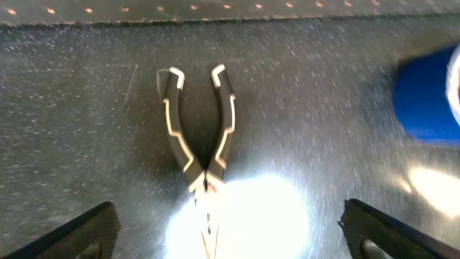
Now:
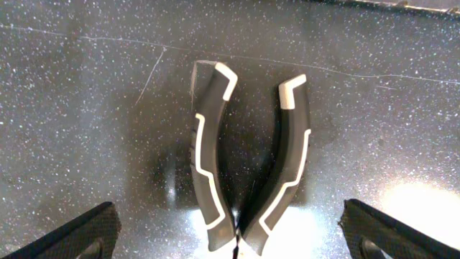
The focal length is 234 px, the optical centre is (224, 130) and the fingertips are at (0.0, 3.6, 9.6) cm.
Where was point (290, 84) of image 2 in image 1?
[215, 71]
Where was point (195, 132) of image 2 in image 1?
[164, 110]
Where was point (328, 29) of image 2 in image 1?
[234, 37]
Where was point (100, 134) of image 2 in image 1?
[103, 127]
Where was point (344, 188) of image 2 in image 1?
[268, 132]
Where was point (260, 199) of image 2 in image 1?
[214, 147]
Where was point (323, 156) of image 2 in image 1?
[250, 115]
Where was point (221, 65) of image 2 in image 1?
[173, 68]
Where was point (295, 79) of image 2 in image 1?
[218, 68]
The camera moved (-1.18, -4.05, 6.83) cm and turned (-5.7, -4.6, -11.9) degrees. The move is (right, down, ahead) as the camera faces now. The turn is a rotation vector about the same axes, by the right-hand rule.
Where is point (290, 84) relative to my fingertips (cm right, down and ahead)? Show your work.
In image 1: (215, 71)
Lens distortion: small
Corrected for the turn = (215, 71) rotated by (5.7, 4.6, 11.9) degrees = (249, 47)
Shift in x = 249 - 290 = -41 px
Pixels from centre = 249 - 224 = 25 px
Depth = (focal length * move right - pixels from centre * move ahead) / shift = (234 * (-1.18) - 25 * 6.83) / (-41) = (-276.12 - 170.75) / (-41) = -446.87 / (-41) = 10.9 cm
Right of the camera = (x - centre x) * depth / focal length = (290 - 224) * 10.9 / 234 = 3.1 cm
Down from the camera = (y - centre y) * depth / focal length = (84 - 130) * 10.9 / 234 = -2.1 cm
Offset = (right, down, depth) - fingertips = (3.1, -2.1, 10.9) - (0.0, 3.6, 9.6) = (3.1, -5.7, 1.3) cm
Between the fingers? no
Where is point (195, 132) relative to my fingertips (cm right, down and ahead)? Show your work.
In image 1: (164, 110)
Lens distortion: small
Corrected for the turn = (164, 110) rotated by (5.7, 4.6, 11.9) degrees = (191, 77)
Shift in y = 77 - 132 = -55 px
Pixels from centre = 77 - 130 = -53 px
Depth = (focal length * move down - pixels from centre * move ahead) / shift = (234 * (-4.05) - (-53) * 6.83) / (-55) = (-947.7 - (-361.99)) / (-55) = -585.71 / (-55) = 10.6 cm
Right of the camera = (x - centre x) * depth / focal length = (195 - 224) * 10.6 / 234 = -1.3 cm
Down from the camera = (y - centre y) * depth / focal length = (132 - 130) * 10.6 / 234 = 0.1 cm
Offset = (right, down, depth) - fingertips = (-1.3, 0.1, 10.6) - (0.0, 3.6, 9.6) = (-1.3, -3.5, 1.0) cm
Between the fingers? no
